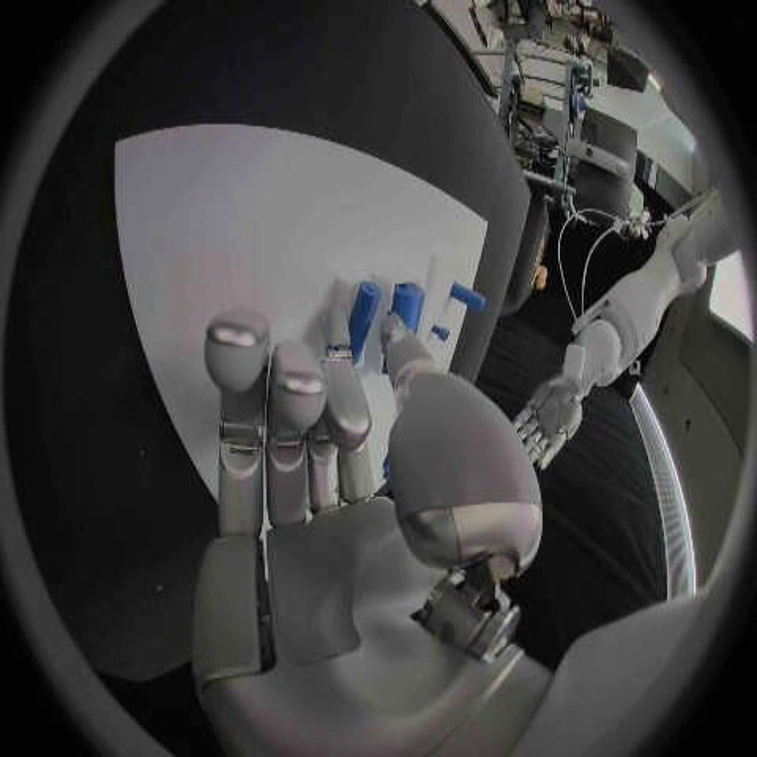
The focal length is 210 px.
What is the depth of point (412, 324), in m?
0.162
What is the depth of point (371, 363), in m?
0.202
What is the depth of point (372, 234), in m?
0.142
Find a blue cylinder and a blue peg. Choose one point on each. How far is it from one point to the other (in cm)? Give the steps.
Blue cylinder: at (366, 313), depth ~ 14.3 cm
Blue peg: at (407, 305), depth ~ 15.3 cm
Difference across the image ~ 3.1 cm
Depth difference = 15.3 - 14.3 = 1.0 cm
Distance = sqrt(difference across the image**2 + depth difference**2) = sqrt(3.1**2 + 1.0**2) = 3.3 cm
